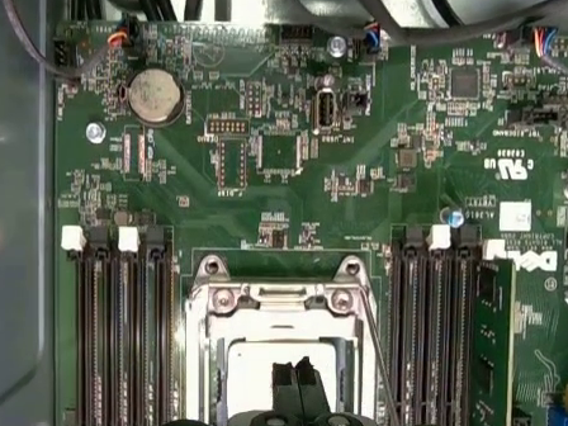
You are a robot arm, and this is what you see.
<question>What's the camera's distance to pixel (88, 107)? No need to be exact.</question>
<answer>approx. 0.19 m</answer>
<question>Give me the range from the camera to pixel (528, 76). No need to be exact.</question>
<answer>approx. 0.20 m</answer>
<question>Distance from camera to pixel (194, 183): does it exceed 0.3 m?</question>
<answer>no</answer>
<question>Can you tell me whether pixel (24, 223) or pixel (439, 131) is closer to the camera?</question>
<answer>pixel (24, 223)</answer>
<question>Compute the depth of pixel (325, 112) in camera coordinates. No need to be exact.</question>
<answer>approx. 0.19 m</answer>
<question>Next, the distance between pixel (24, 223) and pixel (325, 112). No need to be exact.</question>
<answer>approx. 0.12 m</answer>
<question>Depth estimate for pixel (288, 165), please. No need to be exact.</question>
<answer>approx. 0.20 m</answer>
